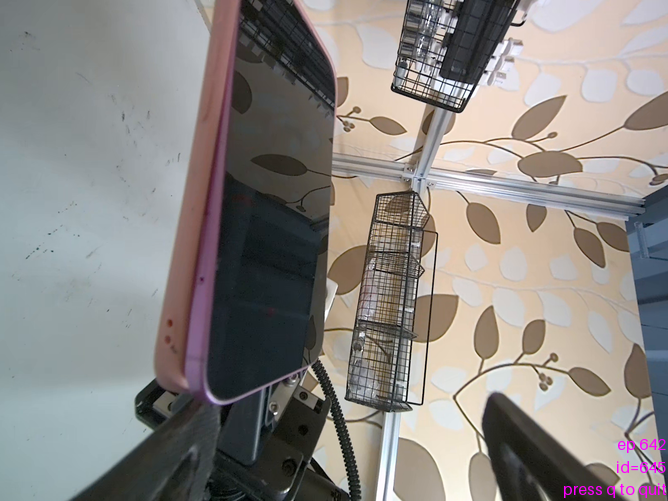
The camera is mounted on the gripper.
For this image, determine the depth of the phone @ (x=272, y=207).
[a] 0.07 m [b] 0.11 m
b
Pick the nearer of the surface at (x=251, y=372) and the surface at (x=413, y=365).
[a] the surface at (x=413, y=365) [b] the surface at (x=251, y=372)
b
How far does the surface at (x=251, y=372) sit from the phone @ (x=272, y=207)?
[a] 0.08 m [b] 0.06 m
b
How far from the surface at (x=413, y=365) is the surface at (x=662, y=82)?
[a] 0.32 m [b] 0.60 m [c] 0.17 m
b
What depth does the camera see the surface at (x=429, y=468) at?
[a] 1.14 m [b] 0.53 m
b
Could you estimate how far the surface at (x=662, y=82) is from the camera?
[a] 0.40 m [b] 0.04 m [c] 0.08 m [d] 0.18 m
a
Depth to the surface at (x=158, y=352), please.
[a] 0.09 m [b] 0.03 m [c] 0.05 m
a
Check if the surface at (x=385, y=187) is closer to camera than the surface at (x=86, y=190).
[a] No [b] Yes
a
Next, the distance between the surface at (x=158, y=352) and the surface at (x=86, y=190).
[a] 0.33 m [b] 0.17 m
a
